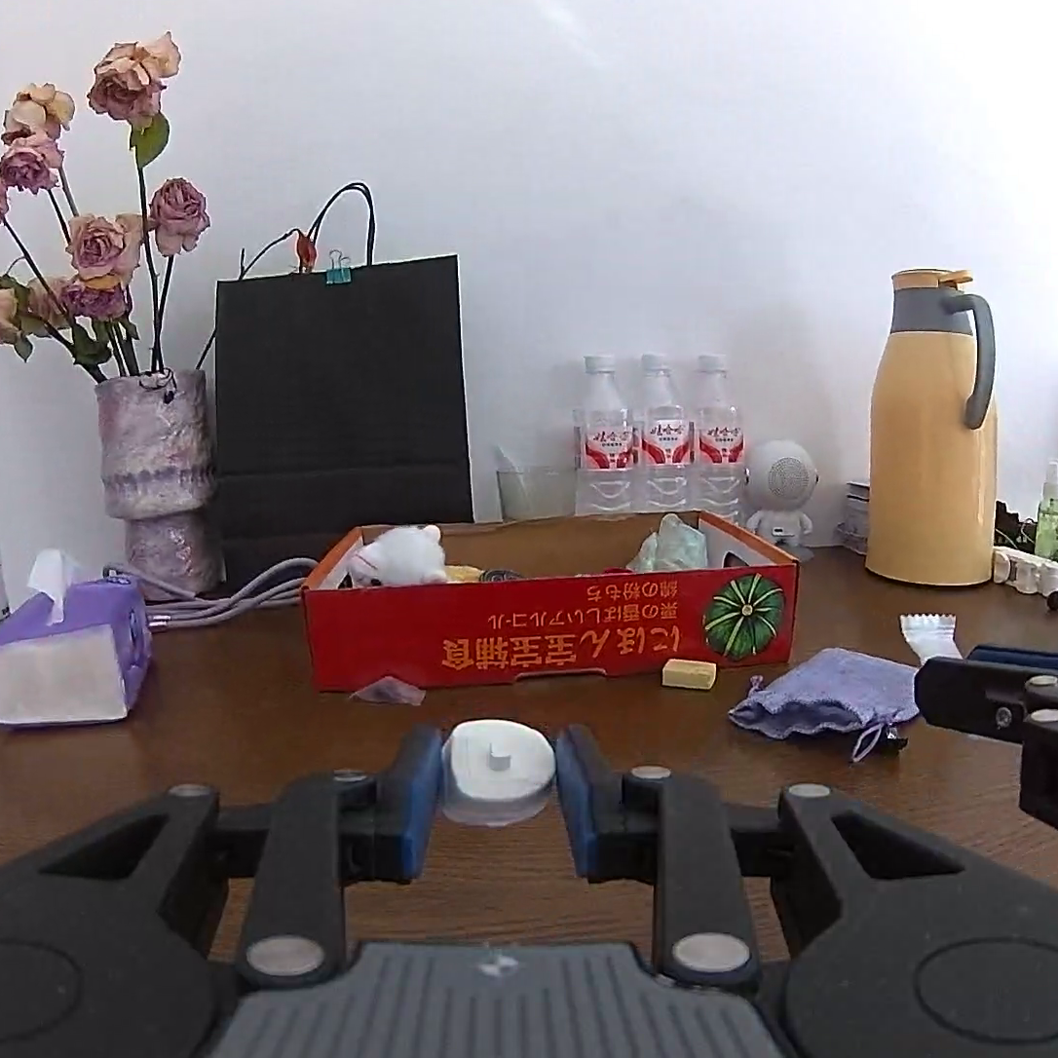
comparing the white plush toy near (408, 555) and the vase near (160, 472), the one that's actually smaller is the white plush toy.
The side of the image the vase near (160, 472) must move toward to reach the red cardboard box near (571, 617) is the right.
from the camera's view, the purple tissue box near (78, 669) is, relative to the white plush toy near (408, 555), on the left.
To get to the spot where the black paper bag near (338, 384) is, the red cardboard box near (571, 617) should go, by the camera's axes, 7.8 in to the left, 8.0 in up and 8.5 in forward.
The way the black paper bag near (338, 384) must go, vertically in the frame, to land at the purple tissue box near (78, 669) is down.
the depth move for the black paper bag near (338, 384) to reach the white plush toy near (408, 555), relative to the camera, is closer
